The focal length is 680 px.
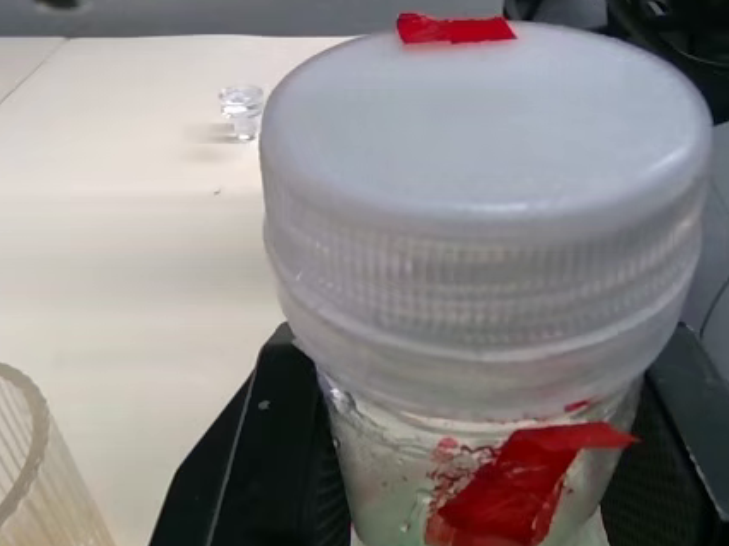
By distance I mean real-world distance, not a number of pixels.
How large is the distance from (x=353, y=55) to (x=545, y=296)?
32 mm

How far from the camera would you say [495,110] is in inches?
2.29

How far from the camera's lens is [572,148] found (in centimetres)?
5.3

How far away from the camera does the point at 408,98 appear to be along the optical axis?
0.060m

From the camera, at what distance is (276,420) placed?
0.211 ft

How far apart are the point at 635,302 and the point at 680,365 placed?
17mm

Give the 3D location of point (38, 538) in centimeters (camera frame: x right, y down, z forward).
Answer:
(-7.2, 5.9, 15.4)

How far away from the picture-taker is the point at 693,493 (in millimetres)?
56

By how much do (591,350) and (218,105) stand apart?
0.461m

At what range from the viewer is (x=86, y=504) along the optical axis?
0.180 metres

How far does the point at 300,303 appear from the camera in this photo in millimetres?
59

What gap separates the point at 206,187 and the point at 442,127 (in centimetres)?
36.0

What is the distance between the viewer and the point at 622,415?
2.44 inches

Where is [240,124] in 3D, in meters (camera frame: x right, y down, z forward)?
(-0.080, -0.096, 0.438)
